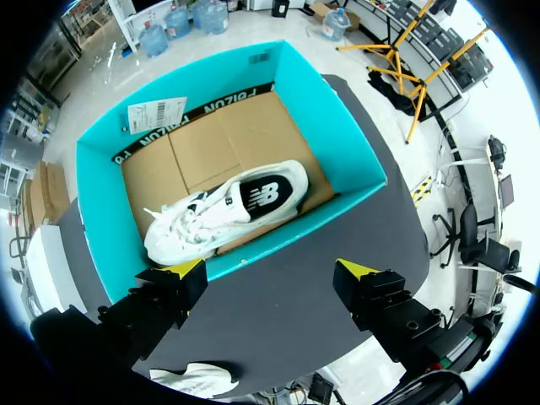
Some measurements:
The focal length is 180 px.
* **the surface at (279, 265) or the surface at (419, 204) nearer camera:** surface at (279, 265)
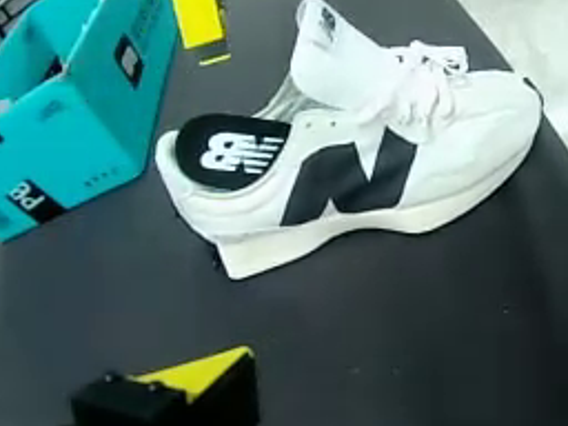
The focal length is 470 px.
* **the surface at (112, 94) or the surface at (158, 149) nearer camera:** surface at (158, 149)
